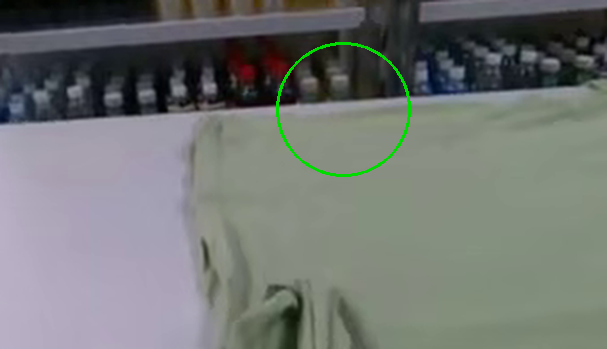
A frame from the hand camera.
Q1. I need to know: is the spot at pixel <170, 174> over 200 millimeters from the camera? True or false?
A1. true

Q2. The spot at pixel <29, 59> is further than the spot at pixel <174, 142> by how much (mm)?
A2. about 1035 millimeters

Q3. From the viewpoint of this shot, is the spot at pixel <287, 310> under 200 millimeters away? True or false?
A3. false

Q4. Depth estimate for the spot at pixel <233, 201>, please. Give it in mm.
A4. about 377 millimeters

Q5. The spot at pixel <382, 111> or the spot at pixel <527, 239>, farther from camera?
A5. the spot at pixel <382, 111>

